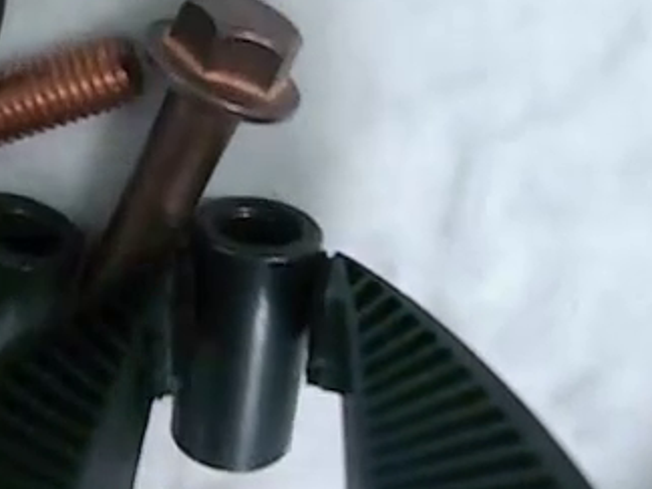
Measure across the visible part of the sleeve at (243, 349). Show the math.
True span ≈ 3.7 cm
Edge pixels: (226, 469), (265, 200)
Apparent span = √((265 - 226)² + (469 - 200)²) = 272 px
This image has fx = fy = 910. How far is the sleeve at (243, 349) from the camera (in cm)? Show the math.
Distance = focal length · true span / apparent span = 910 · 3.7 / 272 = 12.4 cm
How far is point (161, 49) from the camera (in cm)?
10.7
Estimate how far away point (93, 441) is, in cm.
9.2
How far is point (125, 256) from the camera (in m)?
0.120
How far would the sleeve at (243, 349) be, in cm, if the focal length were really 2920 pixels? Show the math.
Distance = focal length · true span / apparent span = 2920 · 3.7 / 272 = 39.7 cm
